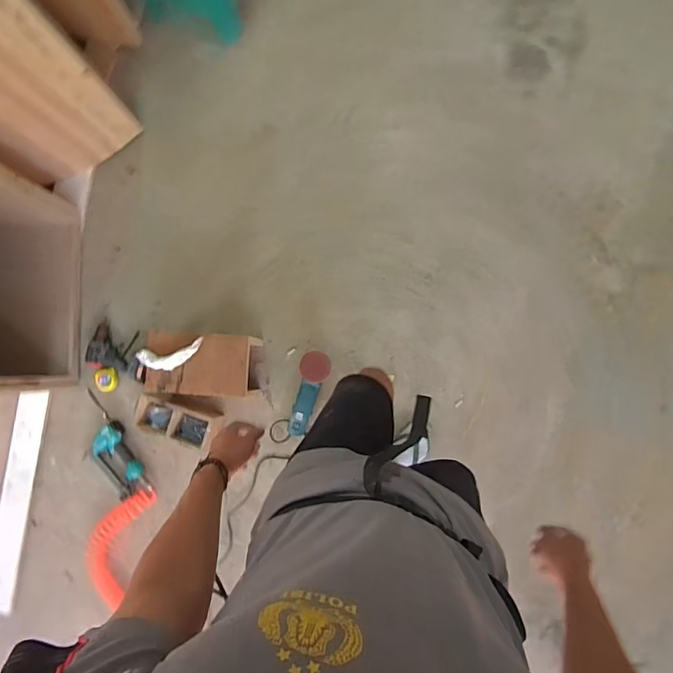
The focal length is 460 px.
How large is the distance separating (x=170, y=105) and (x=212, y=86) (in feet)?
0.59

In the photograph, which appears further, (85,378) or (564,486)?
(85,378)

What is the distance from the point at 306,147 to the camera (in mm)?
1699

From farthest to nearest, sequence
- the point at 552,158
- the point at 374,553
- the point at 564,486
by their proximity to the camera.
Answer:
the point at 552,158, the point at 564,486, the point at 374,553

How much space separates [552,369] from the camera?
1527 millimetres

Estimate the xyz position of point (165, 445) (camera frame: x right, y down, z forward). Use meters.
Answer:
(-0.603, 0.386, 1.576)

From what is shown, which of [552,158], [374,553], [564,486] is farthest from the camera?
[552,158]

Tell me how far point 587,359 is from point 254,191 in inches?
50.35

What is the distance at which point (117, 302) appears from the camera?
1696 millimetres

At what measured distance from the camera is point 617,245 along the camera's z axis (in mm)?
1672

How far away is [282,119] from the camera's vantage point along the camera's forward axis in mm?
1783

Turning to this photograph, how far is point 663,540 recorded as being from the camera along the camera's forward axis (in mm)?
1471

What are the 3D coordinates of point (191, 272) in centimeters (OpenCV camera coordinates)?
(-52.6, -22.7, 166.0)

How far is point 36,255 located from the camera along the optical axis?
1.54m

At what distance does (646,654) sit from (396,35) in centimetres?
222.0

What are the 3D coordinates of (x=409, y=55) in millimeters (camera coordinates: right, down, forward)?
(254, -989, 1723)

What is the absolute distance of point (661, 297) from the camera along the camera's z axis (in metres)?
1.56

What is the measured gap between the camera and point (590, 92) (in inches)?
68.47

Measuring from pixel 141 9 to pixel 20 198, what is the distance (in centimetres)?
82.8

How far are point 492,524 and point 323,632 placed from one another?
1382 mm

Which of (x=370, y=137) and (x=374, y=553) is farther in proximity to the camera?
(x=370, y=137)

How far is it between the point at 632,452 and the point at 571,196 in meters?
0.86
